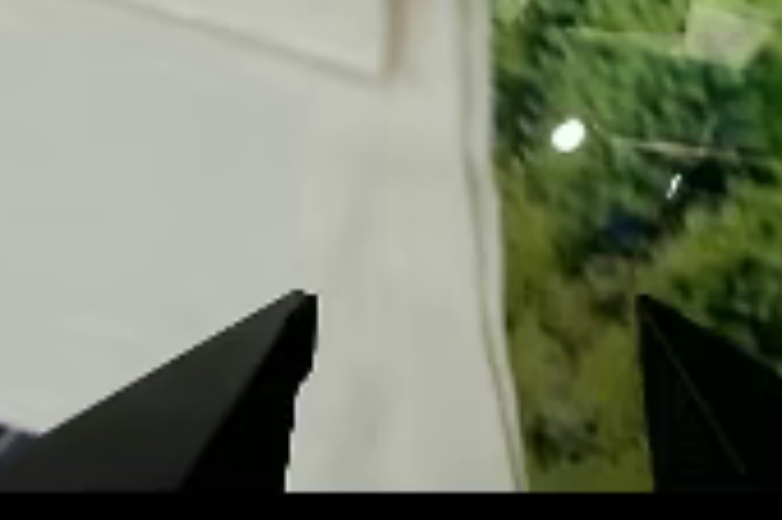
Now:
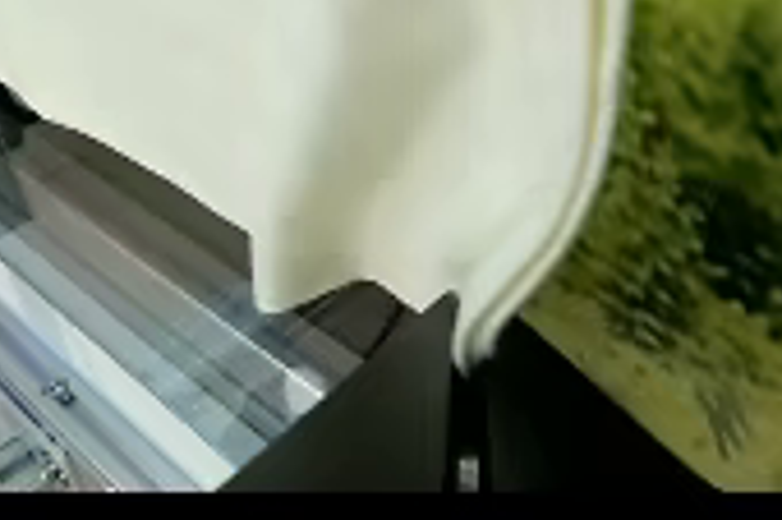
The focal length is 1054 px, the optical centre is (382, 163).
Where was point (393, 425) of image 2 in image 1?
on the gripper
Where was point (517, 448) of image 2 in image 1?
on the gripper
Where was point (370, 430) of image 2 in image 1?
on the gripper
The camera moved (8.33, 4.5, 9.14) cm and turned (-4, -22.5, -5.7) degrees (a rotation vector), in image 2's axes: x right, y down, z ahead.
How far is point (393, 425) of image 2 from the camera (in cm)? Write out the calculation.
In image 1: it moves with the camera, so can't triangulate
Depth by eye ≈ 11.7 cm
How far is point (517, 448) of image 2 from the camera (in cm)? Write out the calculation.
In image 1: it moves with the camera, so can't triangulate
Depth by eye ≈ 11.5 cm
